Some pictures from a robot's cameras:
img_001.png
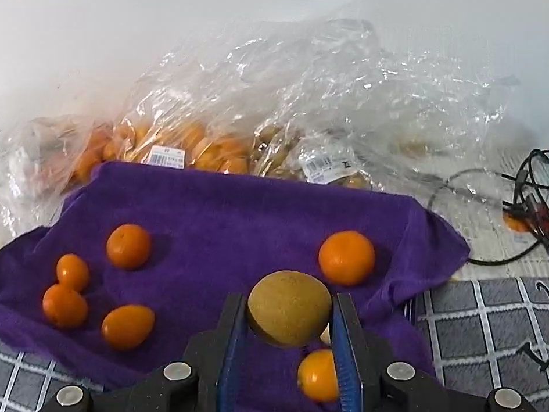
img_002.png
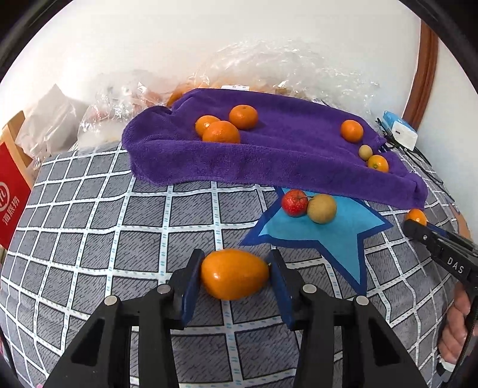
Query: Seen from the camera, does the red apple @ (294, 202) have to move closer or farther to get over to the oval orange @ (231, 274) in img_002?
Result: closer
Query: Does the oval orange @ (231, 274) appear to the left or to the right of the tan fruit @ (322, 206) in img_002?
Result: left
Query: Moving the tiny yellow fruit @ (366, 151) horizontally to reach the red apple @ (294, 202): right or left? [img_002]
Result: left
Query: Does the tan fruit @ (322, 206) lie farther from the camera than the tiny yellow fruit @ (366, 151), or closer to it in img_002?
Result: closer
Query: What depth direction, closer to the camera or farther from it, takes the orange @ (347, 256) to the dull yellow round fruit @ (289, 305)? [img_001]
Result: closer
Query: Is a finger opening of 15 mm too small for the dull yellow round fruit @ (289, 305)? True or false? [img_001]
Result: true
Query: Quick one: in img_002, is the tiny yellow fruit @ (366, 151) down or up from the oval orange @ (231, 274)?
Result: up
